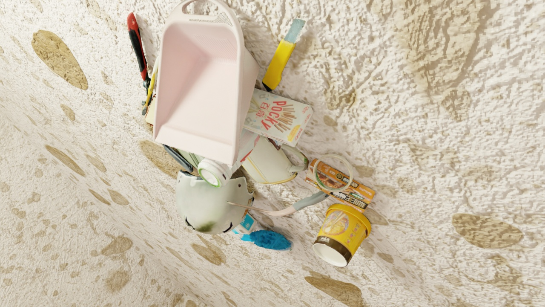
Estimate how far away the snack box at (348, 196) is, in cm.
88.3
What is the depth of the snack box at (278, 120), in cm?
77.8
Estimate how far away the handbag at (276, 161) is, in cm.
92.3
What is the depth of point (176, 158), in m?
1.234
